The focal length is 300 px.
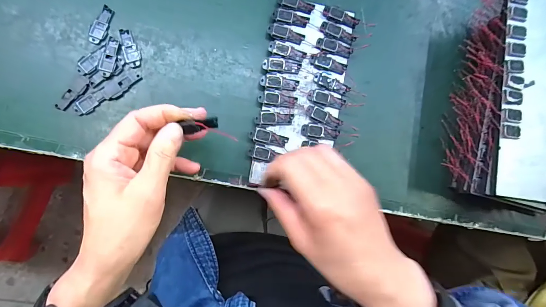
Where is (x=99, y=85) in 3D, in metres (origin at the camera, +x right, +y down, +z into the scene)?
(-0.173, -0.068, 0.286)

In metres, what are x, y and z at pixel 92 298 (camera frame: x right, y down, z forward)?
(-0.131, 0.104, 0.208)

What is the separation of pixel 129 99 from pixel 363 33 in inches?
10.05

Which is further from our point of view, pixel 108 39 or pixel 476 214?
pixel 476 214

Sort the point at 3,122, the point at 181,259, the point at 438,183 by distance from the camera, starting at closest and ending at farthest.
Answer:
the point at 3,122, the point at 438,183, the point at 181,259

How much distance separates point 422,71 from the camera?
0.35 meters

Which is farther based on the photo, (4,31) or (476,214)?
(476,214)

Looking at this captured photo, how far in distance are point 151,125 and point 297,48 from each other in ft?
0.57

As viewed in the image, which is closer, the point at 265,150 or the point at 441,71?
the point at 265,150

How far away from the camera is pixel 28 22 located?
28.1 cm

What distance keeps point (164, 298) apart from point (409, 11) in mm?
449

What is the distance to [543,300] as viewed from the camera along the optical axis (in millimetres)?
507

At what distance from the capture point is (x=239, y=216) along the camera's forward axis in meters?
0.45

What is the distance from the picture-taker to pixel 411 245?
75.3cm

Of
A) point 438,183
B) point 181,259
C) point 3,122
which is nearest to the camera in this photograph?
point 3,122

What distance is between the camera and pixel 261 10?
32.7 centimetres

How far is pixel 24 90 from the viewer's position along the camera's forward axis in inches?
10.93

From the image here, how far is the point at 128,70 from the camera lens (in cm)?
29.3

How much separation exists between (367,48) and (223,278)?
1.067ft

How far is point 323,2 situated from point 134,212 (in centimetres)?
28.7

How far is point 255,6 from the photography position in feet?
1.07

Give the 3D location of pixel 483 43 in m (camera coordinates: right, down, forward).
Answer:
(0.222, -0.117, 0.333)

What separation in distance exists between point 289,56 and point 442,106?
180 millimetres
